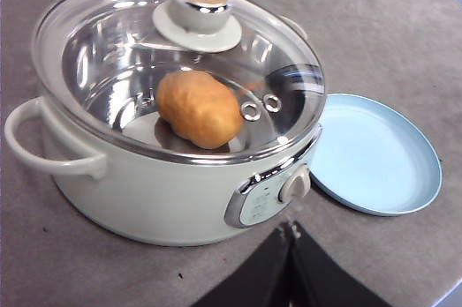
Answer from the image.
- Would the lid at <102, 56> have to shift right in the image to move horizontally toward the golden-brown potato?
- Yes
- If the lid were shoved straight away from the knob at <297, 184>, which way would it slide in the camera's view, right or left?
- Left
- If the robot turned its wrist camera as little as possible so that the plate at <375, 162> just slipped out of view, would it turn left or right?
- Left
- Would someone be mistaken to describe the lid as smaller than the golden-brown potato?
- Yes
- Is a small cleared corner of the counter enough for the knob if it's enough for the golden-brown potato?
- Yes
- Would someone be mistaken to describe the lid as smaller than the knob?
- Yes
